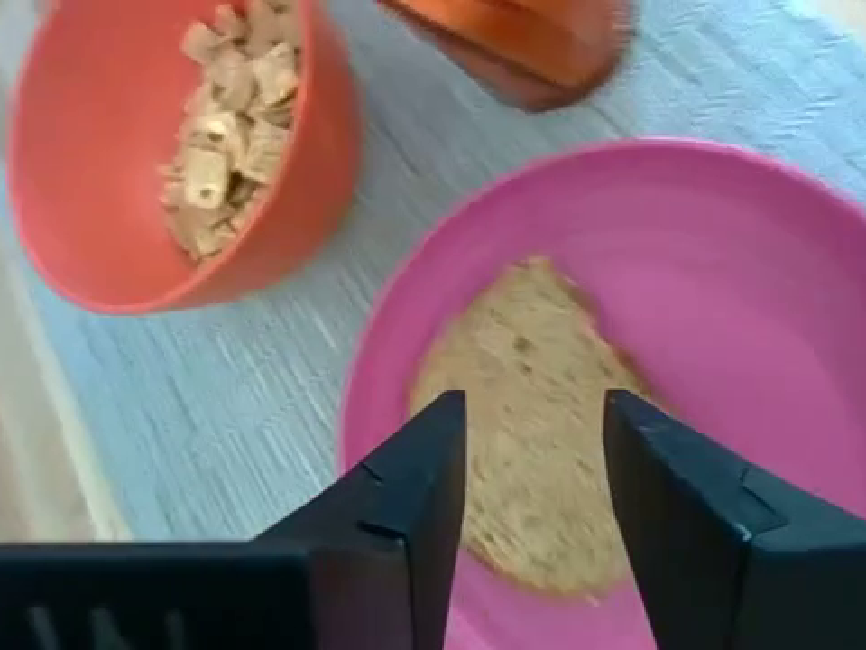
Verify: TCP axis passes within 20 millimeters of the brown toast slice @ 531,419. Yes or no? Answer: No
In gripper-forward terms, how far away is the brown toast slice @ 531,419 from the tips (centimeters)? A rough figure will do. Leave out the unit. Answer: 7
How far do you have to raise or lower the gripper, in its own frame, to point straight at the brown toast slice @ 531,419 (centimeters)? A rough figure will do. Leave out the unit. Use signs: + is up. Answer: -4
